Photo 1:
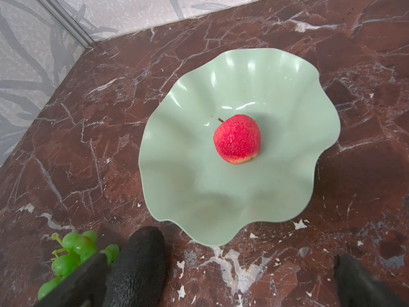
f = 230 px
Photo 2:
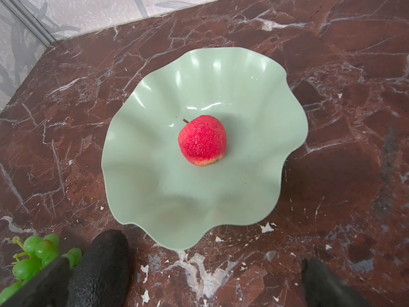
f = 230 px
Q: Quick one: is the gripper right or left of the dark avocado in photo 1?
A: Right.
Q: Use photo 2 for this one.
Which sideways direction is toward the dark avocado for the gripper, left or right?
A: Left.
